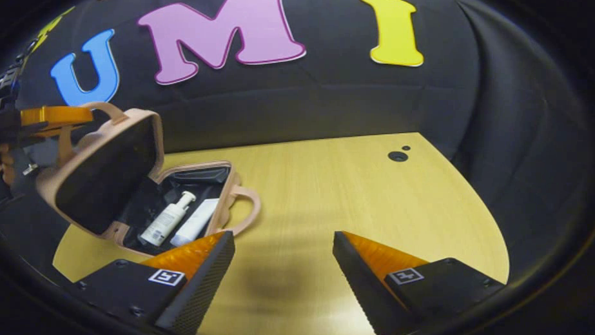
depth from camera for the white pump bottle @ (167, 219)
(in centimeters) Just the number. 36
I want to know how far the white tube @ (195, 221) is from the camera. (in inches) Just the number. 15
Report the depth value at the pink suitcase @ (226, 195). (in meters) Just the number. 0.38
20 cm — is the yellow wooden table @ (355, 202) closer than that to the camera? no
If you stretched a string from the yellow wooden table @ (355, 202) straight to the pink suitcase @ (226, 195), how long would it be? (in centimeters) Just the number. 26
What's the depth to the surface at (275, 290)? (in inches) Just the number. 10
